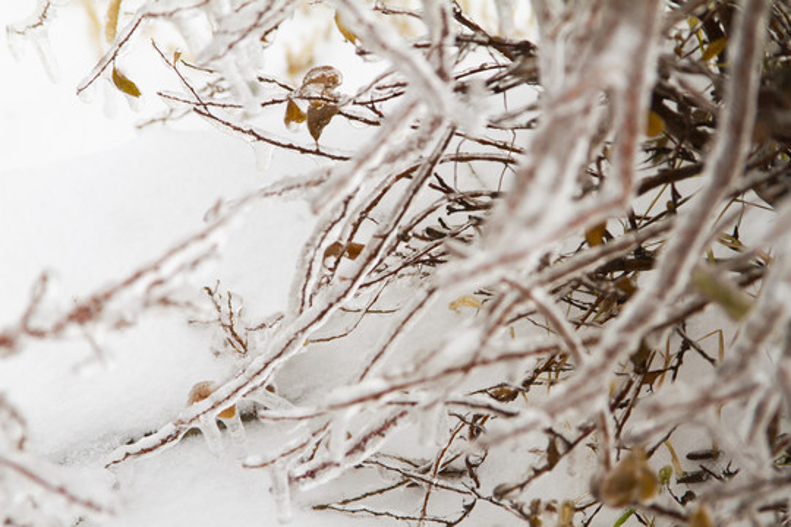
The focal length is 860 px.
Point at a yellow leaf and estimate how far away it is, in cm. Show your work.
Pixel: (721, 292)
Endpoints: (693, 270), (747, 312)
Span in the image = sqrt((747 - 693)^2 + (312 - 270)^2) = 68 px
True span ≈ 2.6 cm
Depth = focal length * true span / span in the image = 860 * 2.6 / 68 = 32.9 cm
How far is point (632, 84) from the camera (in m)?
0.286
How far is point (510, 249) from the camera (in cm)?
28.2
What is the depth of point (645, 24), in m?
0.287
